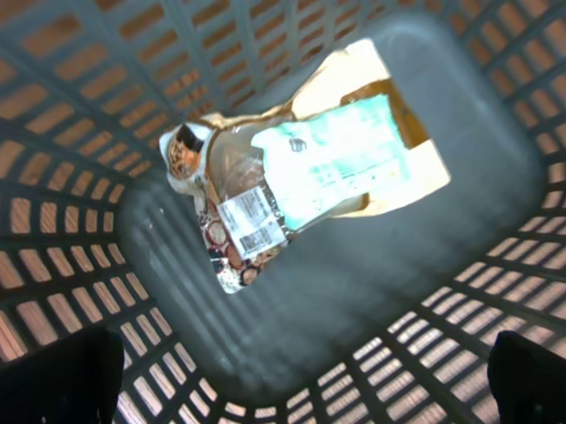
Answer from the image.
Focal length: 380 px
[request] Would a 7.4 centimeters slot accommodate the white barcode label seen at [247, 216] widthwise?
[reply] Yes.
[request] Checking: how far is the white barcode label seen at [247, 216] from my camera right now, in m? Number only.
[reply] 0.303
